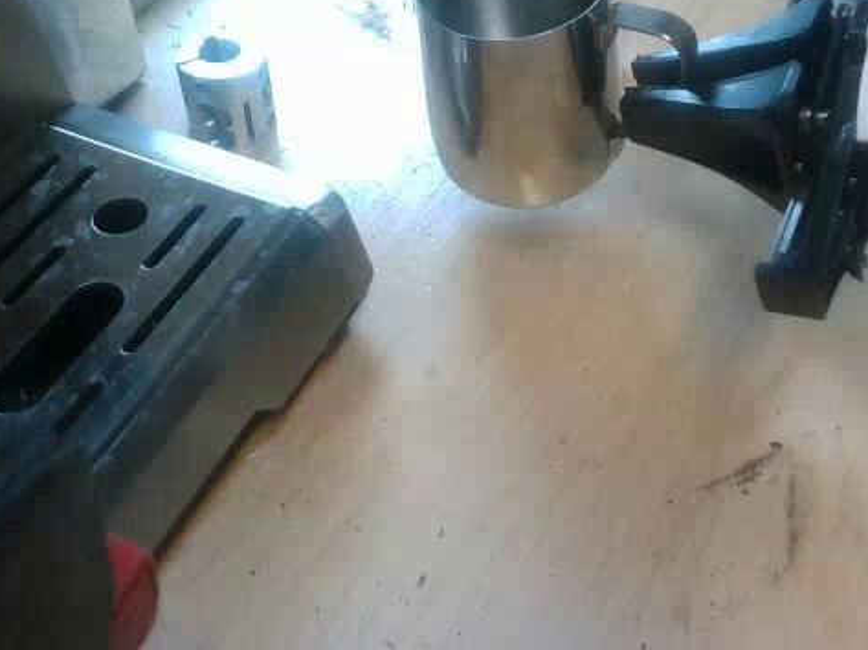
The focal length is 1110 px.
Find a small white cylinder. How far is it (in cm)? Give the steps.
Location: (230, 96)
Opposite edges: (186, 100), (269, 84)
Span in pixels = √((269 - 186)² + (100 - 84)²) = 85 px
Actual span ≈ 3.7 cm
Depth = focal length · actual span / span in pixels = 1110 · 3.7 / 85 = 48.3 cm
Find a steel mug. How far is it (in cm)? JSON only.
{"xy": [520, 63], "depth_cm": 38.7}
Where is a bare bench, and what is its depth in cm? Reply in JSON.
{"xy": [600, 412], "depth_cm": 41.2}
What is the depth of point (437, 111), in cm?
42.6
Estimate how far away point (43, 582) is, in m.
0.108
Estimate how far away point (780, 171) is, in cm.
37.2
